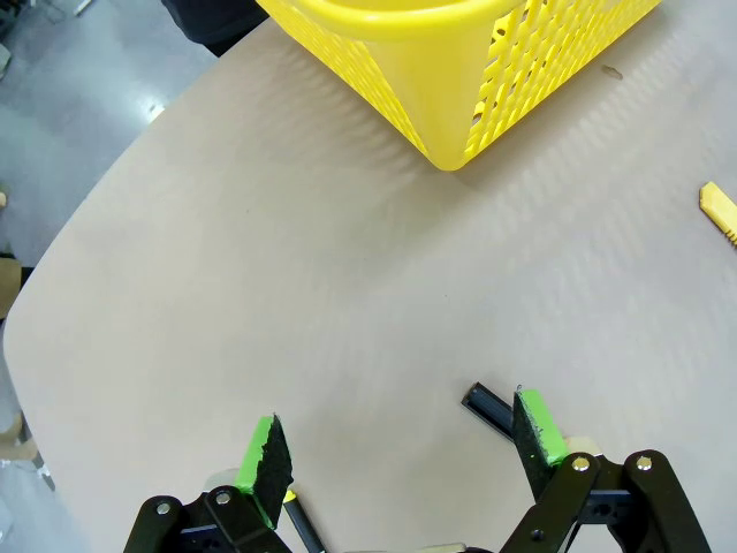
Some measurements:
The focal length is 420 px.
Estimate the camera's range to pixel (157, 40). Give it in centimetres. 158.7 centimetres
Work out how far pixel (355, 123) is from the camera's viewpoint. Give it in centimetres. 27.2 centimetres
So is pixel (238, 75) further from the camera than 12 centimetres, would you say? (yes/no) yes
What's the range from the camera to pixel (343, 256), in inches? 10.3 inches
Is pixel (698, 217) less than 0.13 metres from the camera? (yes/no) no
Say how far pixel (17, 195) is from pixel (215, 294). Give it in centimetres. 233.3 centimetres
